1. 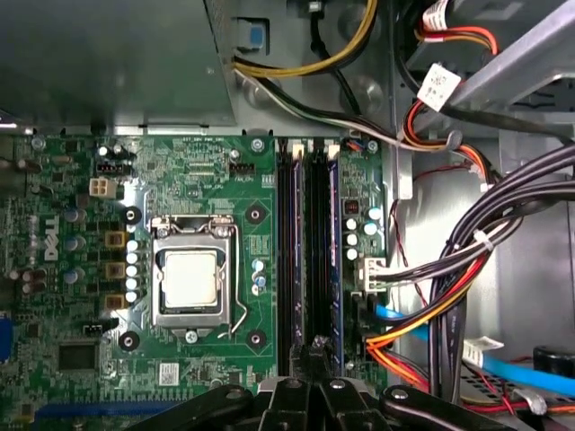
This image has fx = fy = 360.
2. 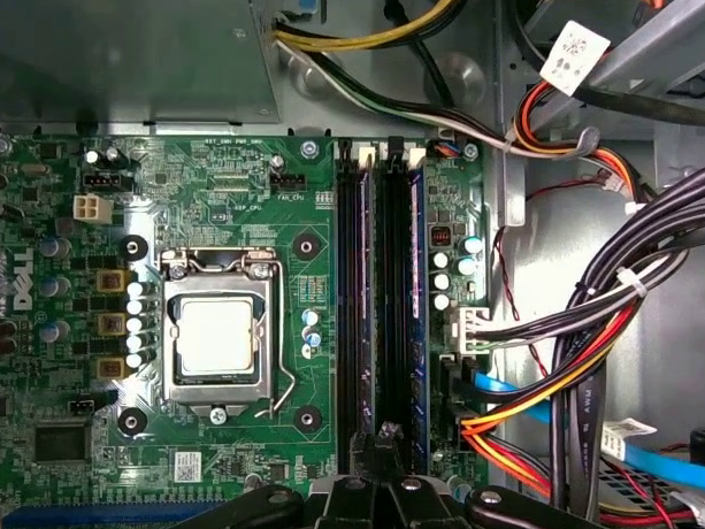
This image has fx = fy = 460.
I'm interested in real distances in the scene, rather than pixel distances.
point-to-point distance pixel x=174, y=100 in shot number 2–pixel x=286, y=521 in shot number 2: 16.1 cm
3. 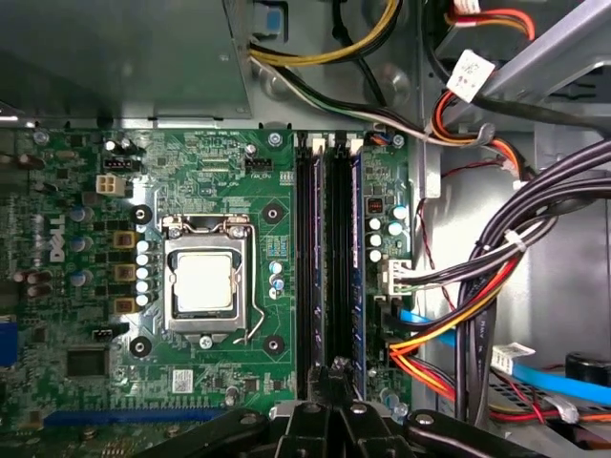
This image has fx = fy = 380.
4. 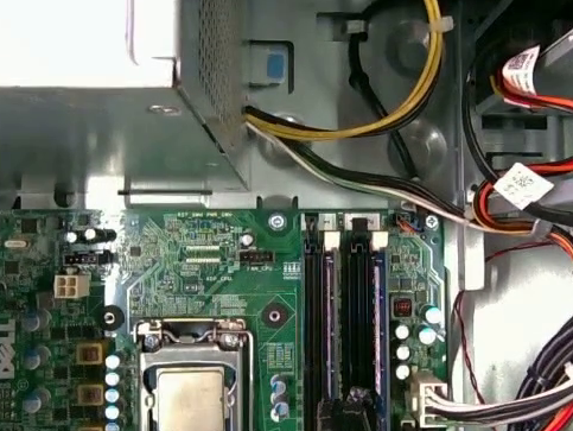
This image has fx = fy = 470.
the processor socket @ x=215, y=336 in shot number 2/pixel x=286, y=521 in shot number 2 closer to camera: pixel x=286, y=521 in shot number 2
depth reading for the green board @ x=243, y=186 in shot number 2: 20.0 cm
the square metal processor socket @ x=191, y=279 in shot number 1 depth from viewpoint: 20.8 cm
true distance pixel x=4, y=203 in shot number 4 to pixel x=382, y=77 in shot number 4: 19.1 cm
